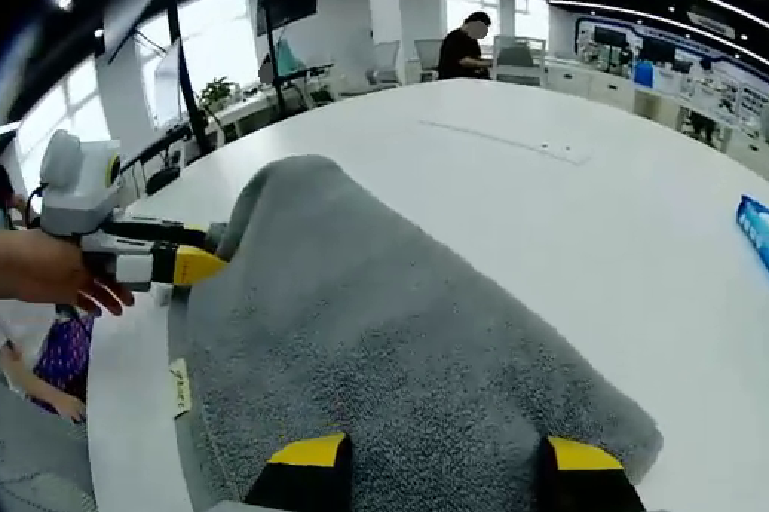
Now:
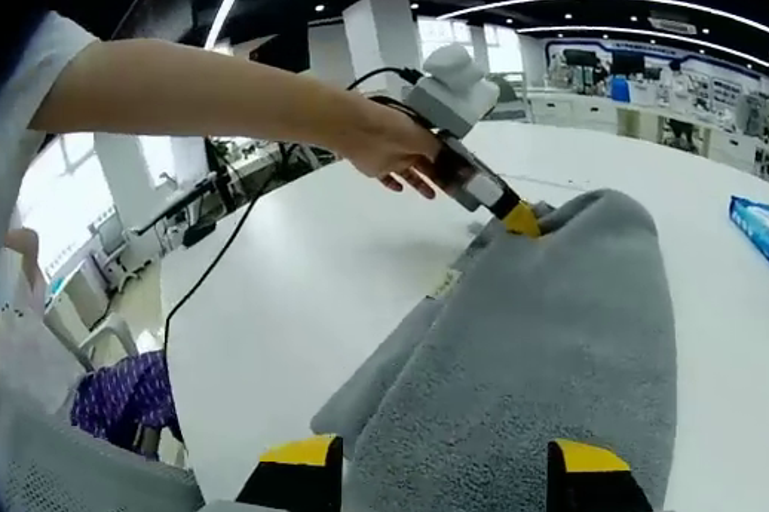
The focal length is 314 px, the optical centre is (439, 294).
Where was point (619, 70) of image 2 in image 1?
[648, 57]
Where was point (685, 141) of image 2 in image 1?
[703, 137]
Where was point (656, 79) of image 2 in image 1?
[685, 72]
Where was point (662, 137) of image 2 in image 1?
[681, 128]
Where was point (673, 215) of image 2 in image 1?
[669, 208]
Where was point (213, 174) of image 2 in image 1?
[187, 120]
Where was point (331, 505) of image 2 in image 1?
on the gripper
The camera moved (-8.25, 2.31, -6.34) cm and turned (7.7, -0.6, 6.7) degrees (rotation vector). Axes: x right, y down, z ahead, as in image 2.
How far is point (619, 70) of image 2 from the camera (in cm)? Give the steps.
In image 1: (648, 57)
Lens distortion: too large to triangulate
Depth by eye ≈ 347.2 cm
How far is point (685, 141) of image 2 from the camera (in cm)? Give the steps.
In image 1: (703, 137)
Lens distortion: too large to triangulate
Depth by eye ≈ 299.4 cm
